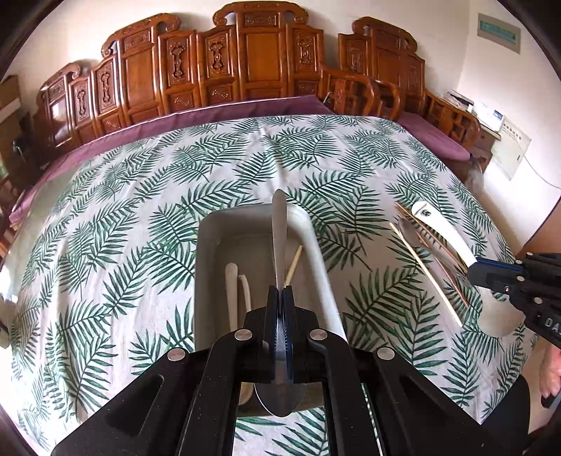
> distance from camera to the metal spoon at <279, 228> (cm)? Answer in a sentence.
That's 15 cm.
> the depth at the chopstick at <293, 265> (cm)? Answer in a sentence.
It's 25 cm away.
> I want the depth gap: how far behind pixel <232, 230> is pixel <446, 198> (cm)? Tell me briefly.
10 cm, approximately.
